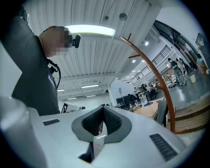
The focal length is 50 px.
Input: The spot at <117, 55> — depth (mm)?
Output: Roughly 1986 millimetres.
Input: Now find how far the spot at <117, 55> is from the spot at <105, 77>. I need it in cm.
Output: Around 183.0 centimetres.
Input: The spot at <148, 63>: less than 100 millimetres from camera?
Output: No
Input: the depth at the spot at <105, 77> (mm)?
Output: Approximately 3508 millimetres.
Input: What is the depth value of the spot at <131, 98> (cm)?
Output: Maybe 421.3 centimetres.
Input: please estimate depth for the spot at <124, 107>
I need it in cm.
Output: It's about 284.4 centimetres away.
